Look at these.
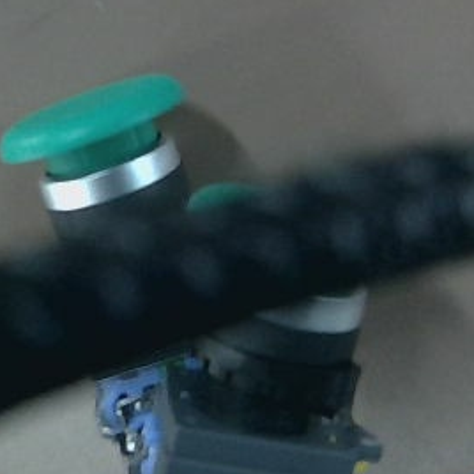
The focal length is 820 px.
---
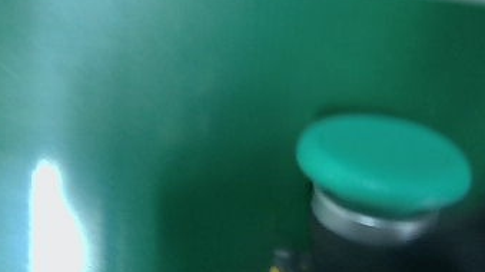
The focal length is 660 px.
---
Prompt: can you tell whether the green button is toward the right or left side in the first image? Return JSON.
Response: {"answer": "left"}

